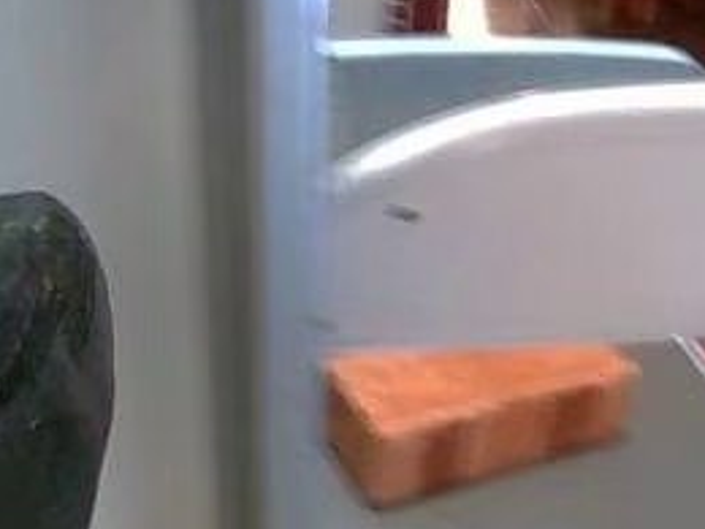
the brick located at (478, 413) depth (centimeters): 72
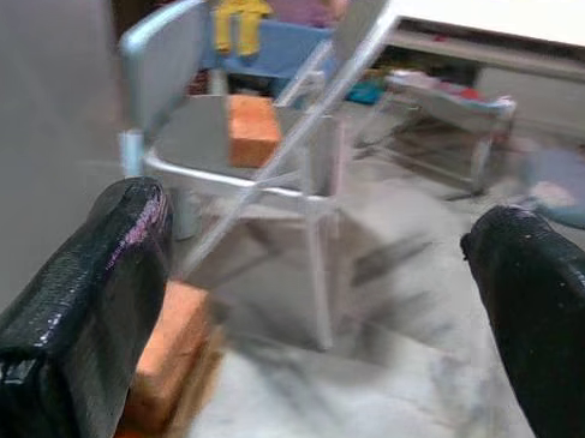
the folding chair located at (192, 139) depth (centimeters): 99
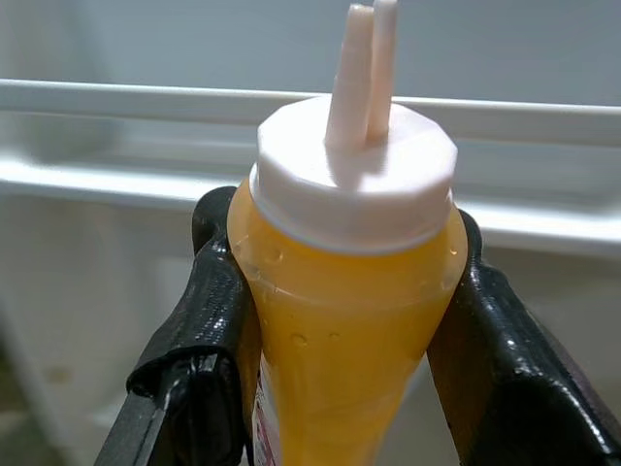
the yellow sauce bottle located at (344, 292) depth (centimeters): 6
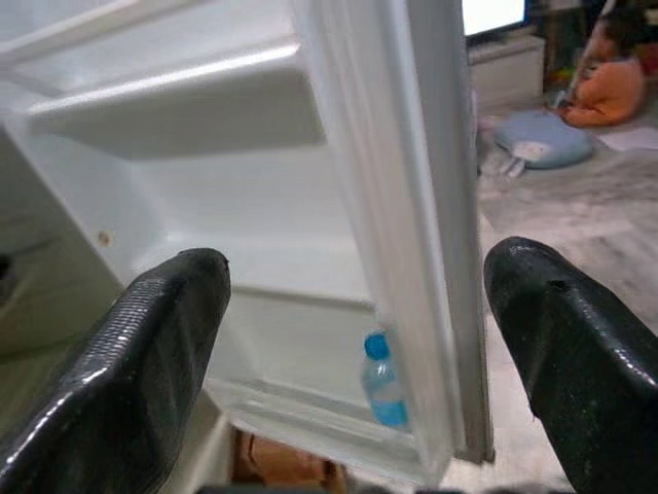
the spot at pixel (357, 174) depth (centimeters): 29
